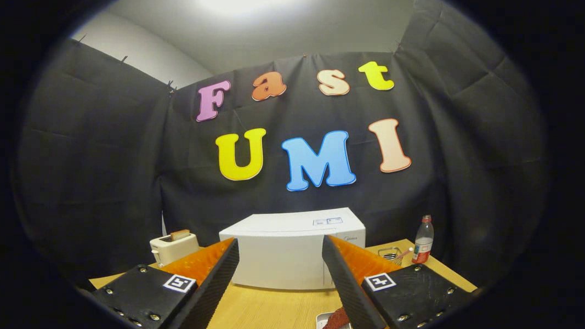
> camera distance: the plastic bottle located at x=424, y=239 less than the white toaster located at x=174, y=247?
Yes.
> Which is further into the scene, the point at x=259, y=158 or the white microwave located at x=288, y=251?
The point at x=259, y=158, I'd say.
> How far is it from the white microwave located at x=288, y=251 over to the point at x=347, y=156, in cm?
approx 60.3 cm
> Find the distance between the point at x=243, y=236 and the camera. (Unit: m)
The point at x=243, y=236 sits about 0.432 m away.
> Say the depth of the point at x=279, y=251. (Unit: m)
The point at x=279, y=251 sits about 0.416 m away.
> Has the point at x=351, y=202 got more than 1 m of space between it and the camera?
No.
